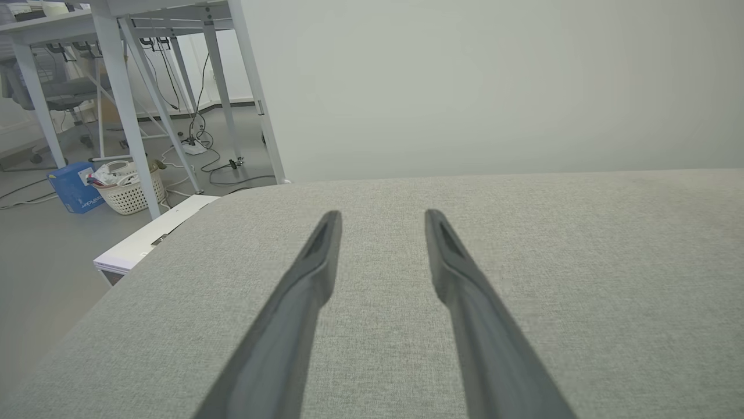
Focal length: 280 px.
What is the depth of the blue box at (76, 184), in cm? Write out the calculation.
Real span ≈ 22.5 cm
Opposite edges: (67, 165), (89, 210)
Span in pixels = sqrt((89 - 67)^2 + (210 - 165)^2) = 50 px
Distance from the camera = focal length * real span / span in pixels = 280 * 22.5 / 50 = 126.0 cm
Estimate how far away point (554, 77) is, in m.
0.565
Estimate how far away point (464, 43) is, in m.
0.556
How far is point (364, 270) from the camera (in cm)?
28.6
